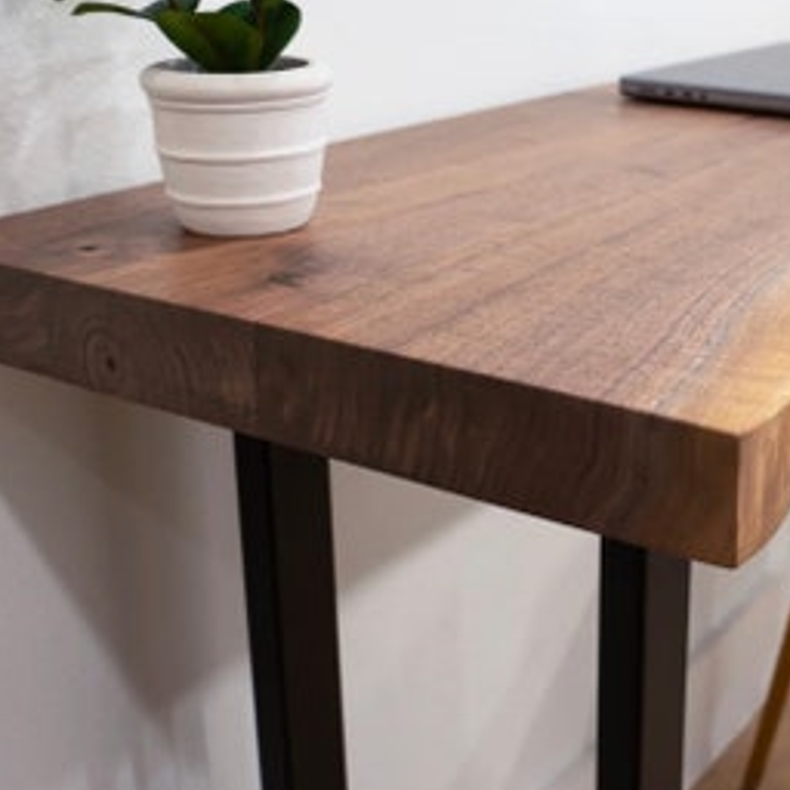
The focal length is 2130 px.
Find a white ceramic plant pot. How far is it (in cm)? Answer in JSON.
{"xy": [242, 143], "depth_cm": 124.1}
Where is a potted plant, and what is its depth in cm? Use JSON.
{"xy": [211, 13], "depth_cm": 122.5}
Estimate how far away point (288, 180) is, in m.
1.271
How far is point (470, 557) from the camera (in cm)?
180.8
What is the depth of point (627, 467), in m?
1.048
